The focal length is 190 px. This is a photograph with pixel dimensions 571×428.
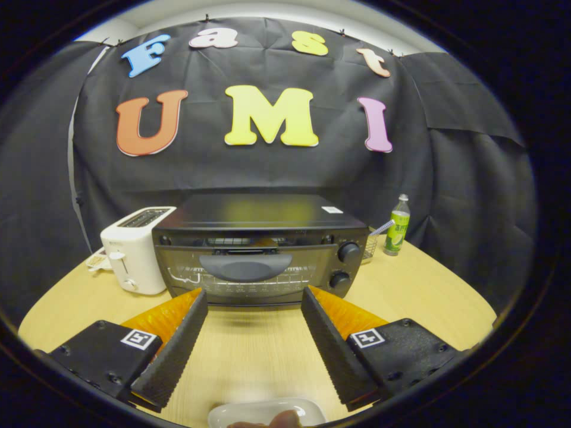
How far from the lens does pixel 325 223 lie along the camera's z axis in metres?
0.269

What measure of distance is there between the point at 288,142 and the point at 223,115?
26.0cm

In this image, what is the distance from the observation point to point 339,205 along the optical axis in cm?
75.5

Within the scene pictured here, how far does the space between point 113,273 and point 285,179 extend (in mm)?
628

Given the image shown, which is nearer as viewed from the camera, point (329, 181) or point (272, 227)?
point (272, 227)

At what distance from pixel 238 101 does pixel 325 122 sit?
0.345 meters

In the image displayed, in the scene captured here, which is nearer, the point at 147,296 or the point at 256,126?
the point at 147,296

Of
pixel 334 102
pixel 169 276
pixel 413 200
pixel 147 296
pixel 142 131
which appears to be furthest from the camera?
pixel 413 200

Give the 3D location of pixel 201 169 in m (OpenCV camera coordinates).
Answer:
(-0.280, -0.179, 0.602)

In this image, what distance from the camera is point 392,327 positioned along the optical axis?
0.230 ft

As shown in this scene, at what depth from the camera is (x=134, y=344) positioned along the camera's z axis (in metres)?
0.043

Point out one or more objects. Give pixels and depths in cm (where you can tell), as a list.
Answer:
- food (279, 421)
- oven door (250, 279)
- tabletop (423, 296)
- white toaster (135, 249): 24.4 cm
- white plate (255, 411)
- toaster oven (258, 249): 23.8 cm

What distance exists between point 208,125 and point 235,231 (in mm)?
556

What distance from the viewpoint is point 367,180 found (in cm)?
76.5

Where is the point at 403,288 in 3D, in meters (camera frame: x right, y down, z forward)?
(0.280, 0.187, 0.356)

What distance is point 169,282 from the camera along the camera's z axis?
0.780 feet

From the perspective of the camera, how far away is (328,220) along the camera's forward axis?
285 mm

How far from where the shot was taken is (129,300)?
0.248 m
